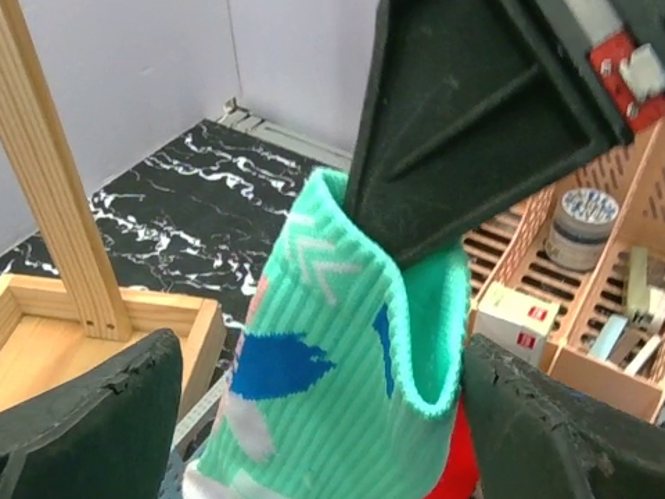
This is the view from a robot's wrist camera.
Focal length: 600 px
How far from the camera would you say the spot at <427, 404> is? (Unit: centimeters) 14.7 centimeters.
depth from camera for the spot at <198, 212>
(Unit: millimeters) 764 millimeters.
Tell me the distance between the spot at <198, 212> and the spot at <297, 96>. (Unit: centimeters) 25.9 centimeters.
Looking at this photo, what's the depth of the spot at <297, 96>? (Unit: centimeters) 90.6 centimeters.
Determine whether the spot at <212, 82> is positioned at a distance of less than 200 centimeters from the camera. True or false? True.
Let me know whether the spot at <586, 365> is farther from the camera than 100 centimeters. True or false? False.
